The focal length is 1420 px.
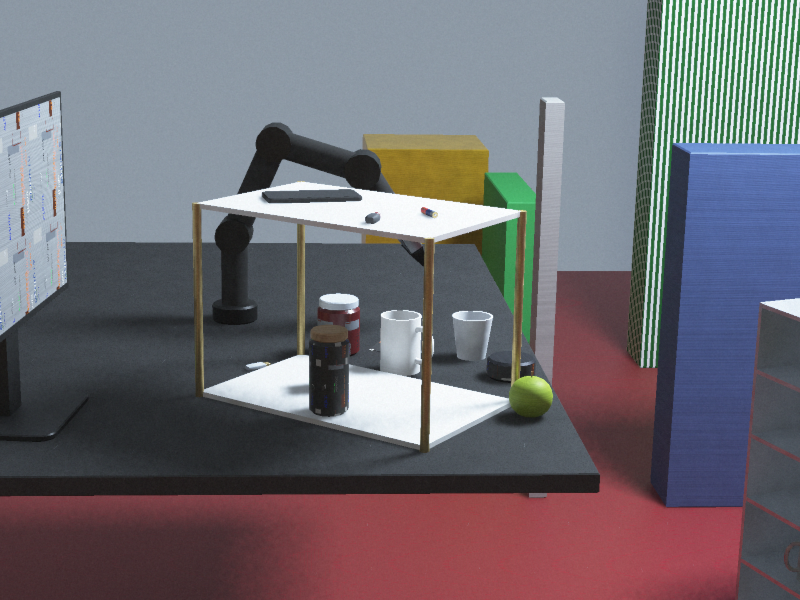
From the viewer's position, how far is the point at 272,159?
270.8 cm

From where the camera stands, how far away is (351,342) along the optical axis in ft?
8.448

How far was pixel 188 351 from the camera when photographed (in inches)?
102.35

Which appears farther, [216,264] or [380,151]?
[380,151]

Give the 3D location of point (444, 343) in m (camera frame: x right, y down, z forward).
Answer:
(0.084, 0.082, 2.683)

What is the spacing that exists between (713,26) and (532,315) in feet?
5.450

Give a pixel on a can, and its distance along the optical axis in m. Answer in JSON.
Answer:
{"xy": [503, 366], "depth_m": 2.441}

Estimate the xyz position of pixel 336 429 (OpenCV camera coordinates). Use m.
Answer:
(-0.098, 0.200, 2.199)

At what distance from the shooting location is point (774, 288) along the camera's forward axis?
3953 millimetres

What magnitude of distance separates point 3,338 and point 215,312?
2.306 ft

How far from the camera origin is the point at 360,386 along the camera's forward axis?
2.386 metres

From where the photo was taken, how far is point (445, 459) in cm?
208.0

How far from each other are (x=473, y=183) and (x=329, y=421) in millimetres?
3427

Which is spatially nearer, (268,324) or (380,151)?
(268,324)

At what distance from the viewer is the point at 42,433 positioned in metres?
2.128

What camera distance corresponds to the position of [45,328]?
8.970ft

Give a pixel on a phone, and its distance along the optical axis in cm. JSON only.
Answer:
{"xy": [311, 196], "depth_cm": 230.0}

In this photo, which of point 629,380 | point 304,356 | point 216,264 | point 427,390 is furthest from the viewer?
point 629,380

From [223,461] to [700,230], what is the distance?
217.7 cm
